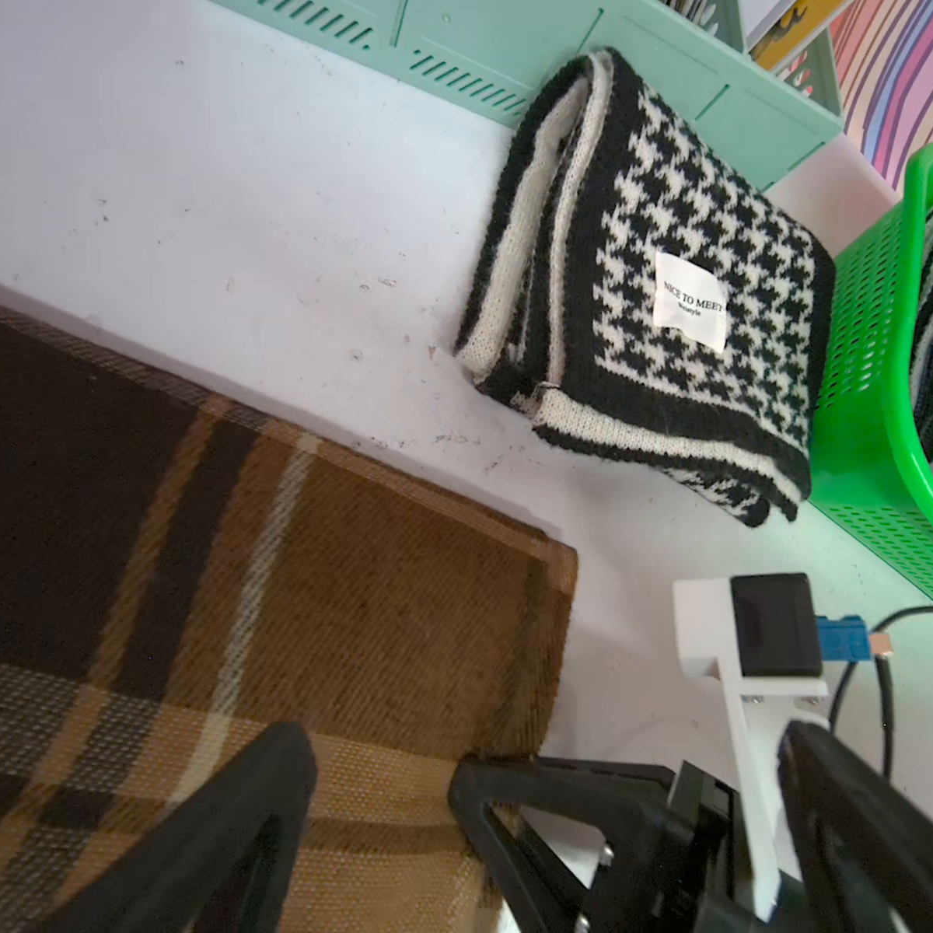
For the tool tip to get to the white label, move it 8 cm to the right, 4 cm up and 22 cm forward.
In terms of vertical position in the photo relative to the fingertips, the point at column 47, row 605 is further up.
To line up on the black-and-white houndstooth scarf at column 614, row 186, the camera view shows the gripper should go up.
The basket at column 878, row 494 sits 28 cm from the gripper's fingertips.
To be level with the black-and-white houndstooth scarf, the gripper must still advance 21 cm.
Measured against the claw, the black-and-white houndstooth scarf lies right.
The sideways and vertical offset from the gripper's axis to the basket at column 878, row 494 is 19 cm to the right and 6 cm down.
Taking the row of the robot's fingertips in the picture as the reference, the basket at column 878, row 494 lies above it.
